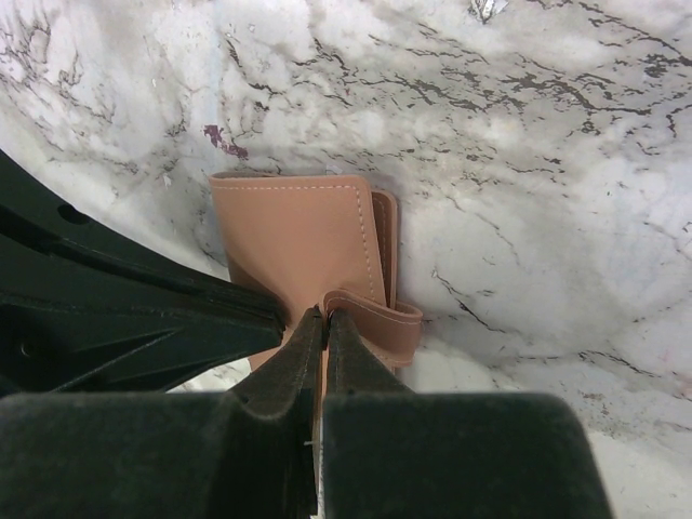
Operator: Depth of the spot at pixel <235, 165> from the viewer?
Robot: About 6.9 inches
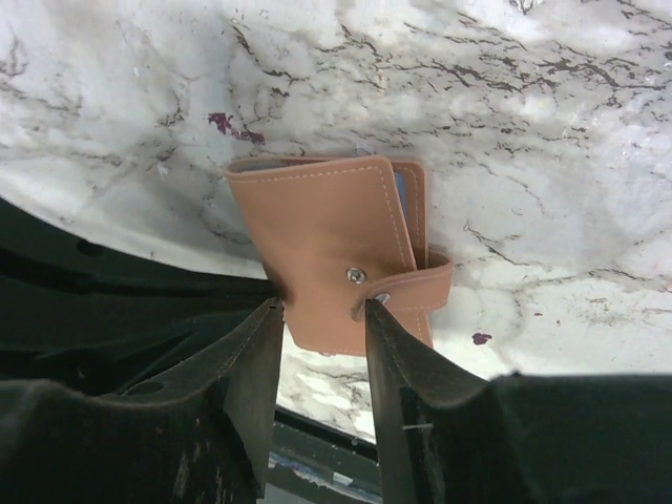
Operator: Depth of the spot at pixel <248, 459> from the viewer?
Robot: About 3.7 inches
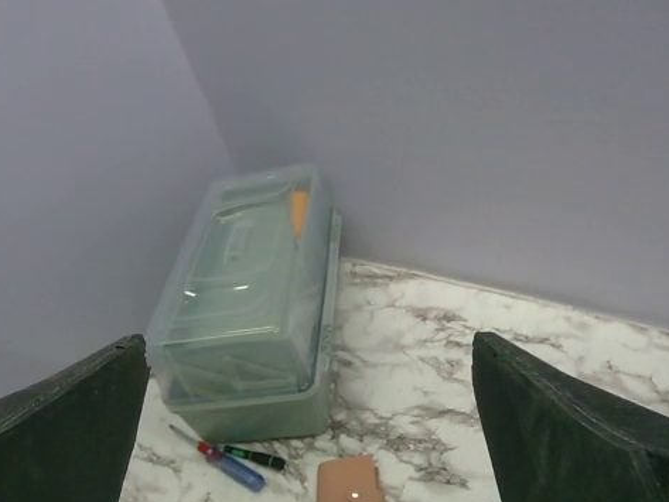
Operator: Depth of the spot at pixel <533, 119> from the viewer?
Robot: About 27.1 inches
